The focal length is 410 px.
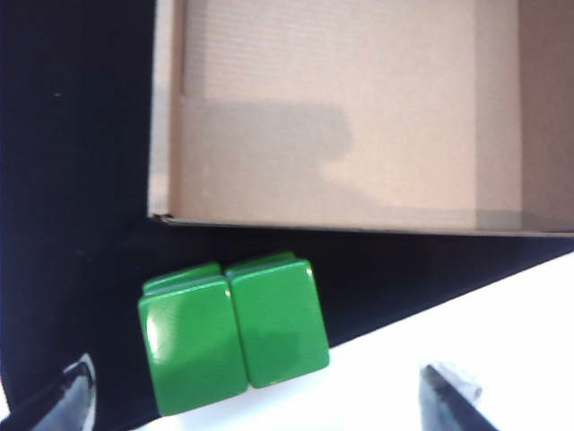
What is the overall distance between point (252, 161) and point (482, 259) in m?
0.140

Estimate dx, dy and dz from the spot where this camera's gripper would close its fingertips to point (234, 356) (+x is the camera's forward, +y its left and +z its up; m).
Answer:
(0.056, 0.013, -0.014)

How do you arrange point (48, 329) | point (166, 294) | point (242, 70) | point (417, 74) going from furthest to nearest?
point (417, 74) > point (242, 70) > point (48, 329) > point (166, 294)

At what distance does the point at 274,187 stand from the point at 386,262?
71 millimetres

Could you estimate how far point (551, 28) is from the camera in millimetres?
220

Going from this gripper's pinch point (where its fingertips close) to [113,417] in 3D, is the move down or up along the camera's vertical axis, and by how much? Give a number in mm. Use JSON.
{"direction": "down", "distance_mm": 51}

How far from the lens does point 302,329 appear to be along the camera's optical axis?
0.157 m

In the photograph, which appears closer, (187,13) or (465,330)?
(187,13)

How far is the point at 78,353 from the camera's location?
181mm

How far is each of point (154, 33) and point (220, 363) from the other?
0.153 m

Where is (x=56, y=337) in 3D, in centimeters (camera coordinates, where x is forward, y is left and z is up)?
(17.9, 10.4, -5.3)

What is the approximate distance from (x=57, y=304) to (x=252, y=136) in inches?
4.58

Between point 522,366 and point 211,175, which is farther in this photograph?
point 522,366

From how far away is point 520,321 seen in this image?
0.235 m

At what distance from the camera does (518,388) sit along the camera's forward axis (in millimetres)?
233

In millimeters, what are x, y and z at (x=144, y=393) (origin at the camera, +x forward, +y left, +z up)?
(186, 68, -80)

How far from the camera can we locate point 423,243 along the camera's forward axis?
0.728ft

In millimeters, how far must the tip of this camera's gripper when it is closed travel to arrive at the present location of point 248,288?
61

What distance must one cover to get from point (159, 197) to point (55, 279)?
83 mm

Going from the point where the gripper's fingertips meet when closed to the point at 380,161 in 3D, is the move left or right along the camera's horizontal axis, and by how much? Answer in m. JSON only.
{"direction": "right", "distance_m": 0.055}

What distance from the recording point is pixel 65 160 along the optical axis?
0.602 feet

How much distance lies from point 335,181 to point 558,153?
117 mm

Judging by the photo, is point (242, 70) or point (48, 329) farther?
point (242, 70)

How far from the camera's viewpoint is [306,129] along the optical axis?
20.9cm

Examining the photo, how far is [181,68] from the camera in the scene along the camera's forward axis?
191mm

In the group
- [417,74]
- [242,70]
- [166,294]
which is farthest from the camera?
[417,74]

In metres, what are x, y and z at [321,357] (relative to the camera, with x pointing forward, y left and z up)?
(0.159, -0.010, -0.055)
